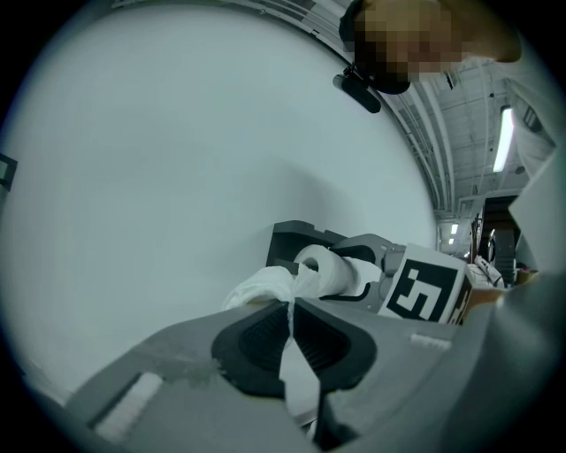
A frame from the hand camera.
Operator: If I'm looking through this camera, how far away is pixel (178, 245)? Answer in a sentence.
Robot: Along the camera's viewing axis, pixel (178, 245) is 20 cm out.
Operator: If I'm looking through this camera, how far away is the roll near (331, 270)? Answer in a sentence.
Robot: Along the camera's viewing axis, the roll near (331, 270) is 18 cm out.
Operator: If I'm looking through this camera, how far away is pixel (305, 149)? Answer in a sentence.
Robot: Along the camera's viewing axis, pixel (305, 149) is 34 cm out.
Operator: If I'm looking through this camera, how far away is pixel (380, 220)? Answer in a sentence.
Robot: Along the camera's viewing axis, pixel (380, 220) is 53 cm out.
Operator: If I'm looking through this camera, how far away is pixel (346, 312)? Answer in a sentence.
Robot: Along the camera's viewing axis, pixel (346, 312) is 7 cm out.
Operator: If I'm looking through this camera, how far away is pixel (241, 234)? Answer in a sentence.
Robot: Along the camera's viewing axis, pixel (241, 234) is 26 cm out.
